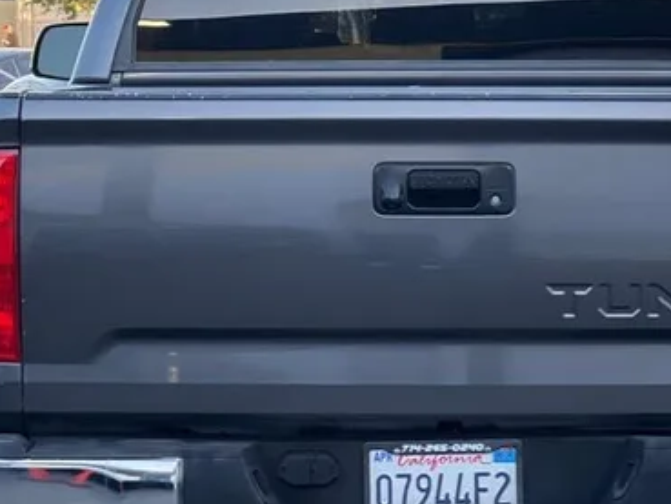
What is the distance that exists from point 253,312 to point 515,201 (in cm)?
57

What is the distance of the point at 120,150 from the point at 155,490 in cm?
68

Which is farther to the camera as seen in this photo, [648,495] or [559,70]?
[559,70]

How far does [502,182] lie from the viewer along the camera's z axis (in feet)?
13.1

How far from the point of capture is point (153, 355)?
4.04 meters

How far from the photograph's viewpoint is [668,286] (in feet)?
13.1

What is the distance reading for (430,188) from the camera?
13.1 ft

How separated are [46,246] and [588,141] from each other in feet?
3.64

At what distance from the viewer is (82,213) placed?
4.02 meters

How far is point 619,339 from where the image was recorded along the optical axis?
4.02 m

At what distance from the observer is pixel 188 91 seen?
4191 mm

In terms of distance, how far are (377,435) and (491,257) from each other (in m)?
0.45

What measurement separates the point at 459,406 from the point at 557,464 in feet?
0.83

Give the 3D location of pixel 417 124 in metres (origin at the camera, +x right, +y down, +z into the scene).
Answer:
(0.16, -0.26, 4.00)

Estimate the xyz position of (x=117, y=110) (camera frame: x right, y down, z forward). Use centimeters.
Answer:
(-44, -28, 403)

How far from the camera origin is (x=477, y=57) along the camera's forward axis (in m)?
5.35

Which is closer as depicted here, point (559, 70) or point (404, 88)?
point (404, 88)

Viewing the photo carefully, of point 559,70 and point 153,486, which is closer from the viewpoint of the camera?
point 153,486

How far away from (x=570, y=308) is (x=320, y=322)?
50cm

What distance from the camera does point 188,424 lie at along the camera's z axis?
4086 mm

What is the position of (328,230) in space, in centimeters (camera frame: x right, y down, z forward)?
(-1, -4, 400)
